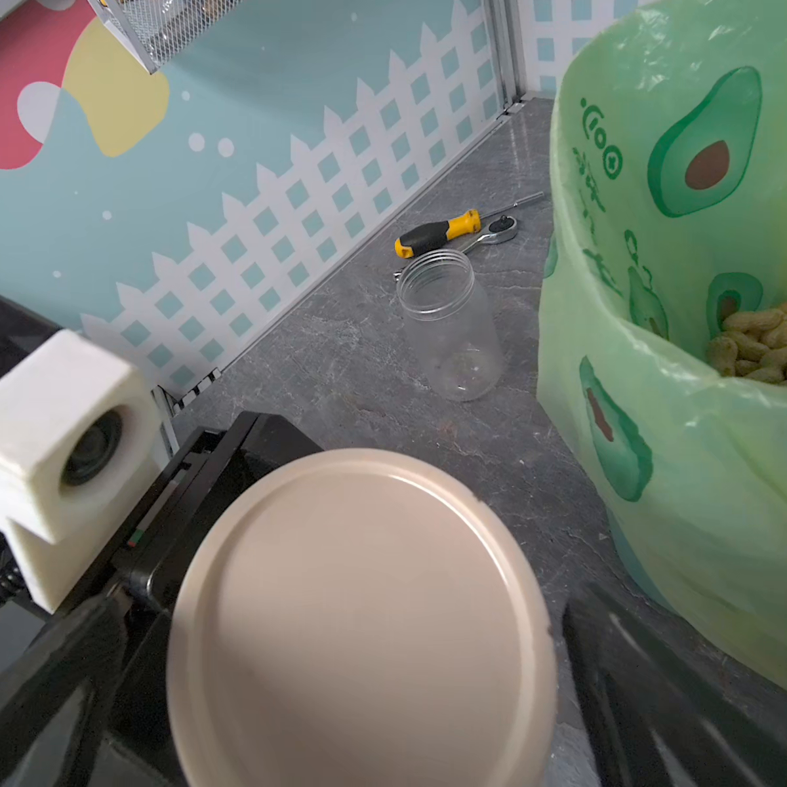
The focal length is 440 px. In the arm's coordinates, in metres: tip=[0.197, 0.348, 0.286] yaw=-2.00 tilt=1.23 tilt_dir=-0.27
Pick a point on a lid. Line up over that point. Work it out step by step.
Lid: pixel (362, 614)
Going straight down, the gripper lands at: (341, 635)
Error right in the image ≈ 0.005 m
Error up in the image ≈ 0.004 m
Image right, in the arm's axes = (cos(yaw), sin(yaw)) = (cos(-2.00), sin(-2.00)) = (-0.416, -0.909)
Image up, in the arm's axes = (-sin(yaw), cos(yaw)) = (0.909, -0.416)
Move = error right × image right + error up × image up = 0.005 × (-0.416, -0.909) + 0.004 × (0.909, -0.416) = (0.002, -0.006) m
New position = tip + move = (0.197, 0.348) + (0.002, -0.006) = (0.199, 0.342) m
Length of the move = √(0.002² + (-0.006)²) = 0.006 m
Already lined up (within 0.02 m)? 0.006 < 0.02, so yes
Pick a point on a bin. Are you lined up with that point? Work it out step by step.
Bin: pixel (764, 525)
Going straight down, the gripper lands at: (341, 635)
Error right in the image ≈ 0.103 m
Error up in the image ≈ 0.028 m
Image right, in the arm's axes = (cos(yaw), sin(yaw)) = (cos(-2.00), sin(-2.00)) = (-0.416, -0.909)
Image up, in the arm's axes = (-sin(yaw), cos(yaw)) = (0.909, -0.416)
Move = error right × image right + error up × image up = 0.103 × (-0.416, -0.909) + 0.028 × (0.909, -0.416) = (-0.017, -0.105) m
New position = tip + move = (0.197, 0.348) + (-0.017, -0.105) = (0.180, 0.243) m
Length of the move = √((-0.017)² + (-0.105)²) = 0.106 m
Lined up (within 0.02 m)? 0.106 ≥ 0.02, so no
